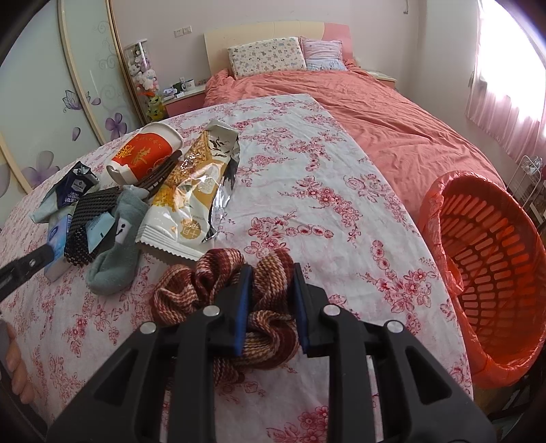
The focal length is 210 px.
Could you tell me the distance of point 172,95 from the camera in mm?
1523

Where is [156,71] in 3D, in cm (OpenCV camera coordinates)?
(-117.1, -154.3, 147.5)

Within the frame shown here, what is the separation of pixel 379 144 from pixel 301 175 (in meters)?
0.656

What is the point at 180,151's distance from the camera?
0.204m

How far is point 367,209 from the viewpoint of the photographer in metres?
0.158

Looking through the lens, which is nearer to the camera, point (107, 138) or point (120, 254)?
point (120, 254)

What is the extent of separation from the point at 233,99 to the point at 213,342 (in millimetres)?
1328

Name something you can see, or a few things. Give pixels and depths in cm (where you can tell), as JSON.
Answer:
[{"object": "scrunchie", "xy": [273, 285], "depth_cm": 10.0}, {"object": "snack bag", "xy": [191, 191], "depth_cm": 14.8}, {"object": "sheet", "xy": [324, 191], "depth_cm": 17.5}, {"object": "orange basket", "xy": [484, 259]}]

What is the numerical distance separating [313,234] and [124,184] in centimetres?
21.0

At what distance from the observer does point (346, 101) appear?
101.2cm

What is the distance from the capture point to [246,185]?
7.35 inches

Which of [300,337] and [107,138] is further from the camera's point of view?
[107,138]

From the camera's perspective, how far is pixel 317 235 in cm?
14.7

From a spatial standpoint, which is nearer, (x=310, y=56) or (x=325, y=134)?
(x=325, y=134)

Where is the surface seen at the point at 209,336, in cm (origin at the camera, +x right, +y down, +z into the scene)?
(-2.2, 4.0, 6.4)

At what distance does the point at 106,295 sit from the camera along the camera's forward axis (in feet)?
0.407

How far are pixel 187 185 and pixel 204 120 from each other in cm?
21.4

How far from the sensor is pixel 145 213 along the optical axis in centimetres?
15.0
